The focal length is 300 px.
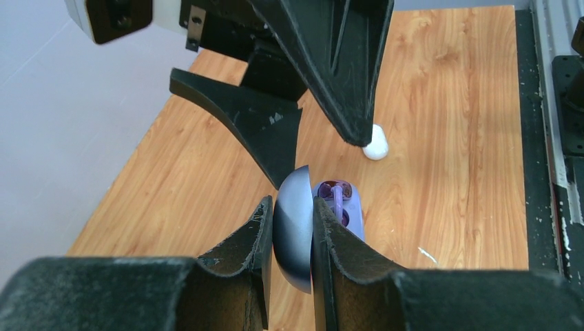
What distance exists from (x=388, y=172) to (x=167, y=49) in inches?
22.37

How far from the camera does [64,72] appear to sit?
19.43 inches

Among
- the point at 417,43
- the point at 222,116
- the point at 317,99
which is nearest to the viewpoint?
the point at 317,99

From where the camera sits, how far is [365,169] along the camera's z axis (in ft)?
1.571

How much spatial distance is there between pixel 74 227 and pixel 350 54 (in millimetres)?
611

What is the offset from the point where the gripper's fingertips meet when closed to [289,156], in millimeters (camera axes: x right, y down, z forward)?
(-4, -26, 75)

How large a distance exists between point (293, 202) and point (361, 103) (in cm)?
5.8

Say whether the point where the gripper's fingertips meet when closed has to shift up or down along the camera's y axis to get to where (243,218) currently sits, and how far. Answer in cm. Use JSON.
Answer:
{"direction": "down", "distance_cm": 6.5}

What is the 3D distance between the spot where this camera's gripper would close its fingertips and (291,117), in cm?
10.6

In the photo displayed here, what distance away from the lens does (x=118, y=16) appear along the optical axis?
0.584ft

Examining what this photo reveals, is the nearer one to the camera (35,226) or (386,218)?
(386,218)

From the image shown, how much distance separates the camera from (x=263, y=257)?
77mm

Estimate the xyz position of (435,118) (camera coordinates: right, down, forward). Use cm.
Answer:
(23.2, -8.4, 49.8)

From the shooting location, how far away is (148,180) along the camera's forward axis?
58.0cm

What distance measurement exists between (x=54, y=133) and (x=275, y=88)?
468 millimetres

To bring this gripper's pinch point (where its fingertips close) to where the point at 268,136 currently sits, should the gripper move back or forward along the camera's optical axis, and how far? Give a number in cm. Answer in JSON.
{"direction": "forward", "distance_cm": 7.3}

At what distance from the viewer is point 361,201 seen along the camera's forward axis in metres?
0.451

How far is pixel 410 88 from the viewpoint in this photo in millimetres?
545

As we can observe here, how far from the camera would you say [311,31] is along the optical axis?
0.451ft

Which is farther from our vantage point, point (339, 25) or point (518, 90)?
point (518, 90)

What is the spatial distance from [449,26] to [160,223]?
681mm

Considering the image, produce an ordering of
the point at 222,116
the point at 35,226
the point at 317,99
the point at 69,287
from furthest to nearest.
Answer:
the point at 35,226, the point at 222,116, the point at 317,99, the point at 69,287

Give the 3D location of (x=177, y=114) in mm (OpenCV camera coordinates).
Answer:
(-269, -121, 667)

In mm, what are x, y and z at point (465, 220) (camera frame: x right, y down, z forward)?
(228, 70, 401)

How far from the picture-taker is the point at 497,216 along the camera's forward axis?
39.3 centimetres

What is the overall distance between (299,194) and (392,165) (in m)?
0.365

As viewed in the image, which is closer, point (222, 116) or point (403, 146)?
point (222, 116)
